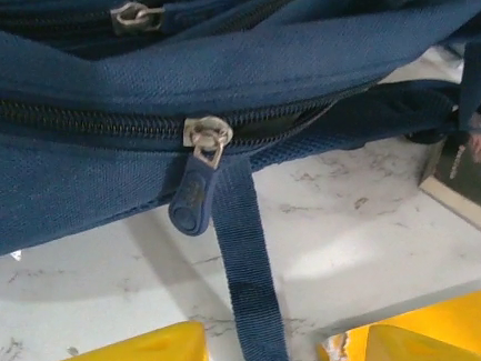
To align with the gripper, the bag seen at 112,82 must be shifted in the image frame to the right.
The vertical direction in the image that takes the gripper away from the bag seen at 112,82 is down.
